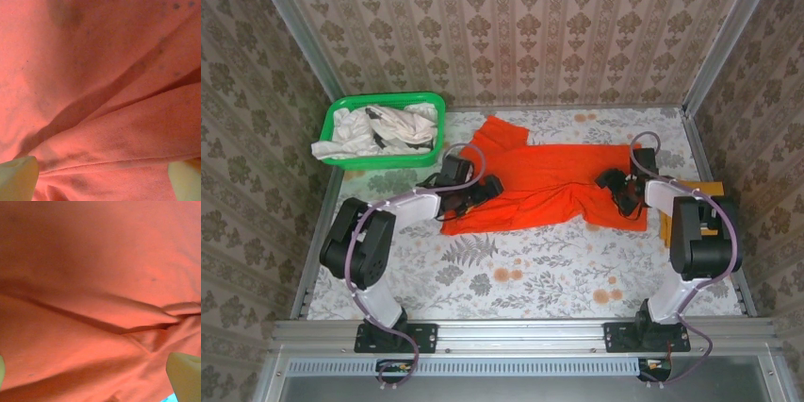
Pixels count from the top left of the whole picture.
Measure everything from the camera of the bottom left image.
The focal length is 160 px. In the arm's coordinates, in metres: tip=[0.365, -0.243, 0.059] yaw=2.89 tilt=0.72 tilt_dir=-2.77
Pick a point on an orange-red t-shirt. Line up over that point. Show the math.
Orange-red t-shirt: at (81, 284)
Going straight down, the gripper lands at: (55, 344)
Gap right in the picture ≈ 0.024 m
Gap up in the picture ≈ 0.046 m
Picture right, in the arm's axes = (cos(yaw), sin(yaw)) = (cos(2.89), sin(2.89)) = (-0.969, 0.249)
Picture up, in the arm's axes = (-sin(yaw), cos(yaw)) = (-0.249, -0.969)
Move = gap right × picture right + gap up × picture up = 0.024 × (-0.969, 0.249) + 0.046 × (-0.249, -0.969) = (-0.035, -0.039) m
Target = tip + move = (0.365, -0.243) + (-0.035, -0.039) = (0.330, -0.282) m
Length of the move = √((-0.035)² + (-0.039)²) = 0.052 m
Lined up already (within 0.02 m)? 0.052 ≥ 0.02, so no
